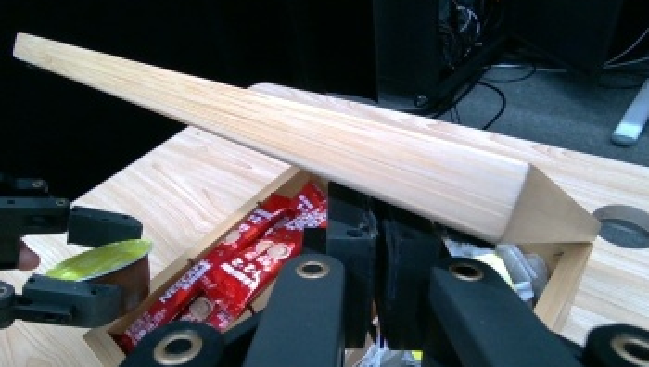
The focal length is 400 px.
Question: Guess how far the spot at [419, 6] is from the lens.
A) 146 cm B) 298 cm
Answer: A

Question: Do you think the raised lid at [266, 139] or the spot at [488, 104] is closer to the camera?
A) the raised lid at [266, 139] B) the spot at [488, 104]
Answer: A

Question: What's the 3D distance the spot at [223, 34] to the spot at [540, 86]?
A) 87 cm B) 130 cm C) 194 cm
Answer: B

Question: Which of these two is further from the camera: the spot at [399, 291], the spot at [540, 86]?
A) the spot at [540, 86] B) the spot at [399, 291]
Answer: A

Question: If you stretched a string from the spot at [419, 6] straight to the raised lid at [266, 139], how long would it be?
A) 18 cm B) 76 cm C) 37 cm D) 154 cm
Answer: D

